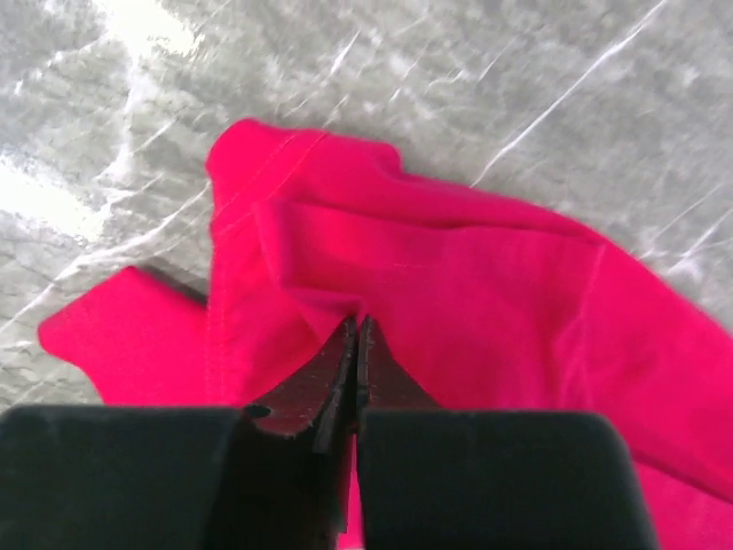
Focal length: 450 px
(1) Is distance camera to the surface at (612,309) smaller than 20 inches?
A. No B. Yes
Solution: B.
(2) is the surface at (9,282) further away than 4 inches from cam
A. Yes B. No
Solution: A.
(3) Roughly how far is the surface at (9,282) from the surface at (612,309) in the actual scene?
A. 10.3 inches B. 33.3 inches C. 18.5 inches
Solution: A.
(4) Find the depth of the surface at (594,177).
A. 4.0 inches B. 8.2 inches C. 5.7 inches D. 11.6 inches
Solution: B.
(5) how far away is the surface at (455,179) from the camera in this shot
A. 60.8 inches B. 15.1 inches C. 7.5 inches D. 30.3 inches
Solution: C.
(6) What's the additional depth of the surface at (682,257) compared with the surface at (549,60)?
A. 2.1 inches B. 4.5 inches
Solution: A.
